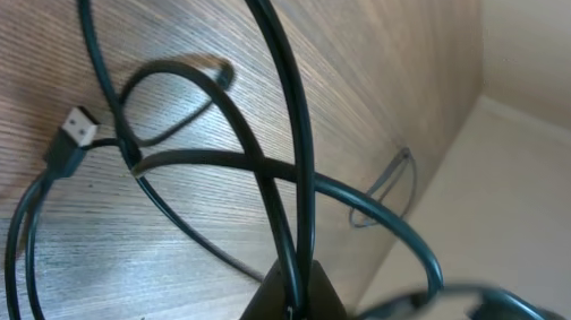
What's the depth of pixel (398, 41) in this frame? 0.37 m
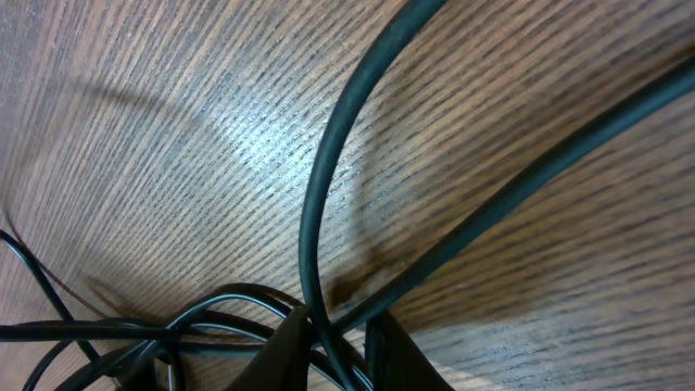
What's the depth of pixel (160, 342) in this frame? 0.13 m
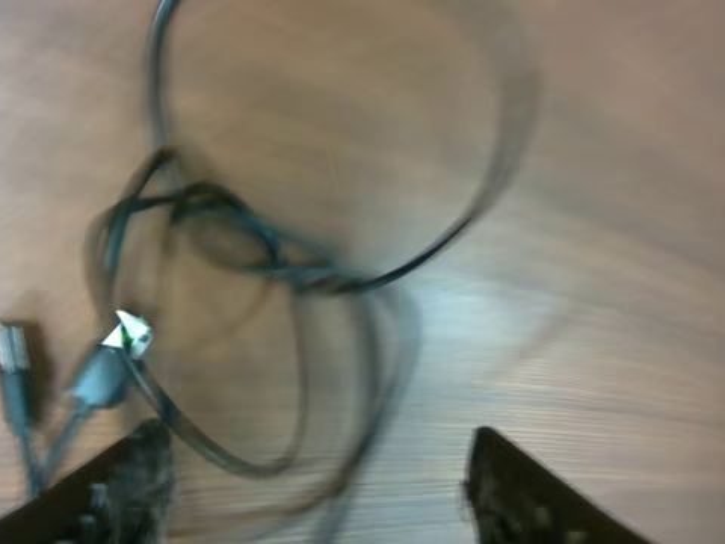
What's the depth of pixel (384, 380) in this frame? 0.22 m
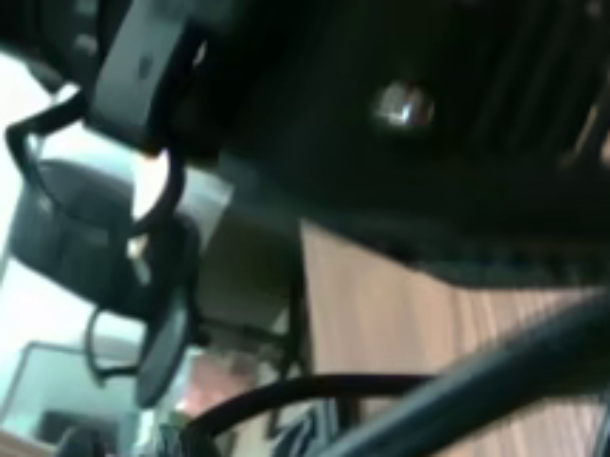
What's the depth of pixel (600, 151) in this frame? 0.13 m
